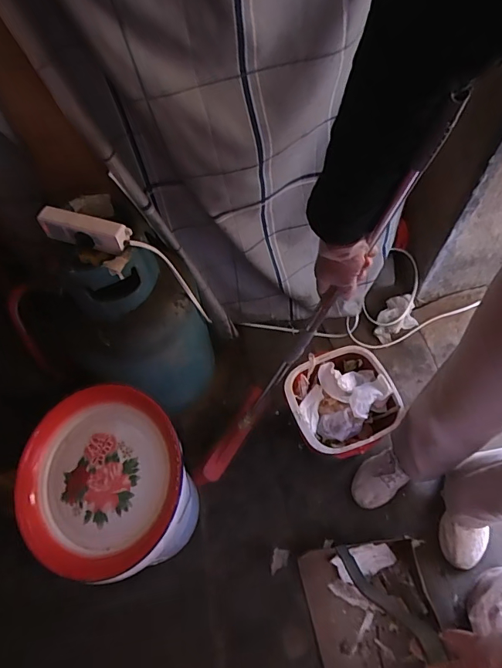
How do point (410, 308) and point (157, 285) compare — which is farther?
point (410, 308)

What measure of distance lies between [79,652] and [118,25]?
1.181 meters

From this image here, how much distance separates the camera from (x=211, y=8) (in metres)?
0.555

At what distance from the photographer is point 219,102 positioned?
2.253 feet

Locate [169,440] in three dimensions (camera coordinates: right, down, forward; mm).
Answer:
(-150, 196, 794)

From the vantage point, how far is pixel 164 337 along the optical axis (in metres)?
0.856

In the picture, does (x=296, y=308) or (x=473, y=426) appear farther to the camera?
(x=296, y=308)

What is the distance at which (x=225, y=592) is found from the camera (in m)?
1.037

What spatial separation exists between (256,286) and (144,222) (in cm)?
44.8

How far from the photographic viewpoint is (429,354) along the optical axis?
1261 mm

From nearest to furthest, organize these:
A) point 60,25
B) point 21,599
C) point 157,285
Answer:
point 60,25
point 157,285
point 21,599

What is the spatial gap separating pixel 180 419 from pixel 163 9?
0.920m

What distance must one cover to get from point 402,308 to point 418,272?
5.34 inches

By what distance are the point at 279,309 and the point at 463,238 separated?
52.3cm

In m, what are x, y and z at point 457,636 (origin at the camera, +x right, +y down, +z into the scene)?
(0.245, 0.359, 0.510)

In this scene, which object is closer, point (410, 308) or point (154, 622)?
point (154, 622)

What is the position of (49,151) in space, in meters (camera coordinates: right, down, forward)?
(-0.362, -0.328, 0.773)

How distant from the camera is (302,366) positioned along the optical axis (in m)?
1.029

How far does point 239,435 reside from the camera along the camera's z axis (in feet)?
3.617

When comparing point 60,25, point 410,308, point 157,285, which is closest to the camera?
point 60,25

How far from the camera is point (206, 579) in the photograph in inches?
41.30

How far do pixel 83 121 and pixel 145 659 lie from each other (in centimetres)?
108.8

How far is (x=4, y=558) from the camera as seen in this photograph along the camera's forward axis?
988mm
